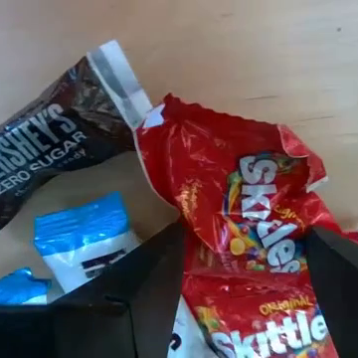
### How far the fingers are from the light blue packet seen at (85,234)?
Distance is 0.052 metres.

